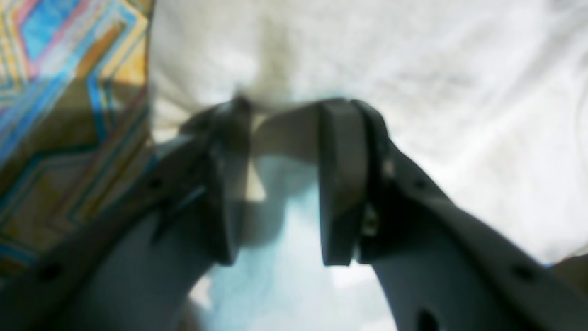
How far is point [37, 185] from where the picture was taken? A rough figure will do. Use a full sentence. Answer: The distance from the camera to point [37, 185] is 10 centimeters.
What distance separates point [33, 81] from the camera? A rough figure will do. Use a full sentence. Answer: The distance from the camera to point [33, 81] is 9 centimeters.
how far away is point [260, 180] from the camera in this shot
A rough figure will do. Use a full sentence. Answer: Point [260, 180] has a depth from the camera of 12 centimeters.
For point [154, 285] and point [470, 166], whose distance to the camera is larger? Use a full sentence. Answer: Of point [154, 285] and point [470, 166], the one farther from the camera is point [470, 166].
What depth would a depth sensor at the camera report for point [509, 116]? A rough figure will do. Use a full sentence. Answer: The range from the camera to point [509, 116] is 15 centimeters.
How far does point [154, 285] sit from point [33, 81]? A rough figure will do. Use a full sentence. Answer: Between point [33, 81] and point [154, 285], the distance is 6 centimeters.
